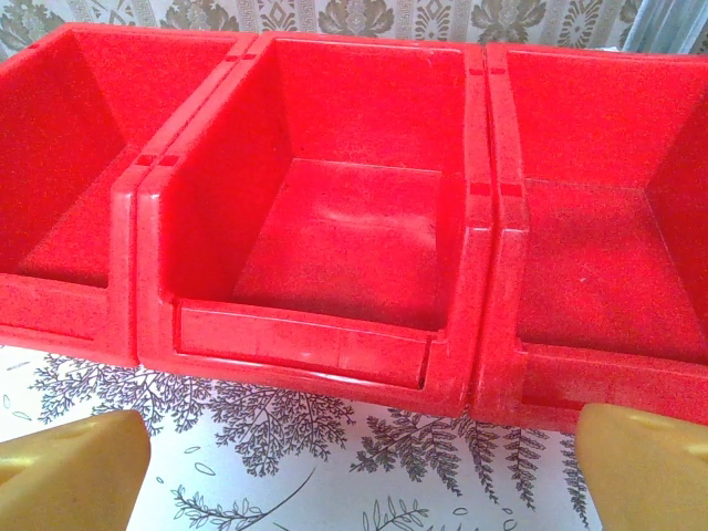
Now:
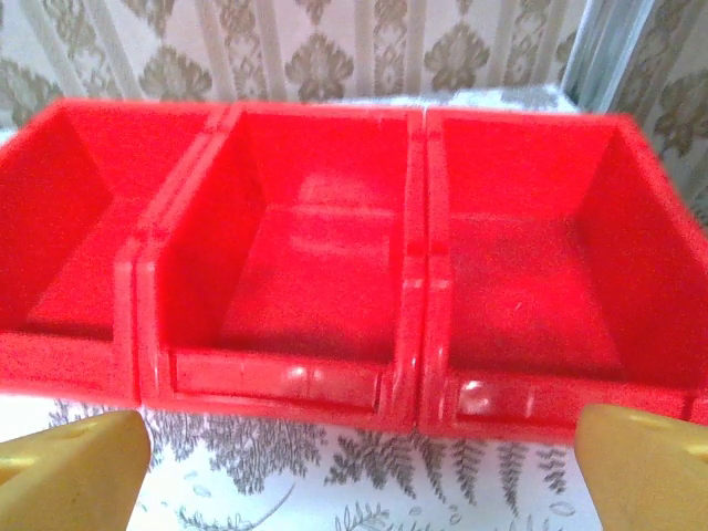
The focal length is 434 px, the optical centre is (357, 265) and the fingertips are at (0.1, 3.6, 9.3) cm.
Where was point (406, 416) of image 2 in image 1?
[458, 394]
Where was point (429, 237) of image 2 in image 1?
[497, 178]
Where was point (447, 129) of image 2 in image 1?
[512, 65]
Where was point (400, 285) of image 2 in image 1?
[459, 235]
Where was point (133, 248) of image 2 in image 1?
[136, 174]
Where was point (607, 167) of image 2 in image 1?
[695, 125]
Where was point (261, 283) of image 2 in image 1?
[284, 241]
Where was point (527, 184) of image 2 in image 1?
[600, 139]
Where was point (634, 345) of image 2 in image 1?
out of view
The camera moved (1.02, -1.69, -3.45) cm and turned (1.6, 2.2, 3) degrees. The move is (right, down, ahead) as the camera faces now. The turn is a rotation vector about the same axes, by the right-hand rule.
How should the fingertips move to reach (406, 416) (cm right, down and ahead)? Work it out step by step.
Same point in image 1: (458, 394)
Lens distortion: small
Without the rotation = (458, 394) rotated by (-1.6, -2.2, -3) degrees = (448, 401)
Disparity in x = 448 - 406 = 42 px
Pixels from centre = 448 - 357 = 91 px
Depth = (focal length * move right - pixels from centre * move ahead) / disparity = (434 * 1.02 - 91 * (-3.45)) / 42 = (442.68 - (-313.95)) / 42 = 756.63 / 42 = 18.0 cm
Right of the camera = (x - centre x) * depth / focal length = (406 - 357) * 18.0 / 434 = 2.0 cm
Down from the camera = (y - centre y) * depth / focal length = (416 - 265) * 18.0 / 434 = 6.3 cm
From the fingertips = (right, down, depth) - fingertips = (2.0, 6.3, 18.0) - (0.1, 3.6, 9.3) = (1.9, 2.7, 8.7) cm
Is that point where the fingertips would close? no
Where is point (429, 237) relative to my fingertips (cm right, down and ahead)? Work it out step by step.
Same point in image 1: (497, 178)
Lens distortion: small
Without the rotation = (497, 178) rotated by (-1.6, -2.2, -3) degrees = (474, 185)
Disparity in y = 185 - 237 = -52 px
Pixels from centre = 185 - 265 = -80 px
Depth = (focal length * move down - pixels from centre * move ahead) / disparity = (434 * (-1.69) - (-80) * (-3.45)) / (-52) = (-733.46 - 276) / (-52) = -1009.46 / (-52) = 19.4 cm
Right of the camera = (x - centre x) * depth / focal length = (429 - 357) * 19.4 / 434 = 3.2 cm
Down from the camera = (y - centre y) * depth / focal length = (237 - 265) * 19.4 / 434 = -1.3 cm
From the fingertips = (right, down, depth) - fingertips = (3.2, -1.3, 19.4) - (0.1, 3.6, 9.3) = (3.1, -4.9, 10.1) cm
Is that point where the fingertips would close? no
